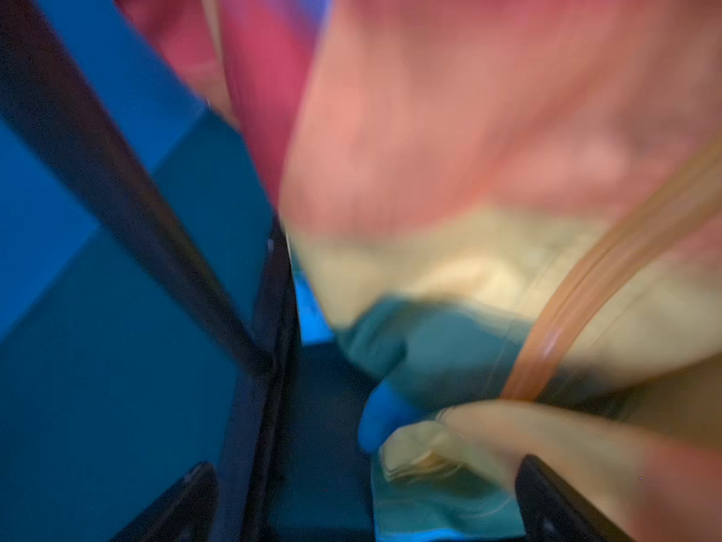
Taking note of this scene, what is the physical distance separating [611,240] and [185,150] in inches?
12.79

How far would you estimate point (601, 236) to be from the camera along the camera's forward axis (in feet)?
0.336

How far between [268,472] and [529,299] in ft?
0.487

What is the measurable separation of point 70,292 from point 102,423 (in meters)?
0.096

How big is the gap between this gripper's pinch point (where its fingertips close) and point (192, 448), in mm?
120

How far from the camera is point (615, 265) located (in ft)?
0.336

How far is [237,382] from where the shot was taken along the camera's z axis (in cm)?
17.2

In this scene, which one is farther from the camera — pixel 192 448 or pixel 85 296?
pixel 85 296

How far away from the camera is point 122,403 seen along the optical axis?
0.172 meters

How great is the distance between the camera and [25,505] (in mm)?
143

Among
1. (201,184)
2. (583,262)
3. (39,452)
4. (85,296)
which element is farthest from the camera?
(201,184)

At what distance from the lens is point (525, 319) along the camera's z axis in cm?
11.8

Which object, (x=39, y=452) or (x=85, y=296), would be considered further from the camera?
(x=85, y=296)

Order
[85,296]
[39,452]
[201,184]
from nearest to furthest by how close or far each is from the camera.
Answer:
[39,452] < [85,296] < [201,184]

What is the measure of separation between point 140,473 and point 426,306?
16.8 cm

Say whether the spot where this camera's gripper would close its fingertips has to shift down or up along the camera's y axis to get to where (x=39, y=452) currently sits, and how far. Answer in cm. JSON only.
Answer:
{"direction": "down", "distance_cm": 3.3}

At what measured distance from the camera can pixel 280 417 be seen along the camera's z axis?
170 mm

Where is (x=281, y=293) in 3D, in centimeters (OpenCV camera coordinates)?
(-5.4, 1.5, 20.5)

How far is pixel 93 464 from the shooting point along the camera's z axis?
0.155 metres

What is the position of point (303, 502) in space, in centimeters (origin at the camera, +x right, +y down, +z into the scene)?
(-3.0, 11.1, 14.9)

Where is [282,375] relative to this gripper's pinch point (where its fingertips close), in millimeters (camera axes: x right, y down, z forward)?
(-48, 2, 86)

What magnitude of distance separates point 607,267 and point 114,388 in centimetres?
25.0

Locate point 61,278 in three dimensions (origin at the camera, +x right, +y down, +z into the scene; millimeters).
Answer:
(-210, 5, 216)

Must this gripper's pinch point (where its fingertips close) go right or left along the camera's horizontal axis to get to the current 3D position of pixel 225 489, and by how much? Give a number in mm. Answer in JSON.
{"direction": "left", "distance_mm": 67}

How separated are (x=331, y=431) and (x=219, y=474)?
0.192 ft

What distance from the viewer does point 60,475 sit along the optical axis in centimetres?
15.2
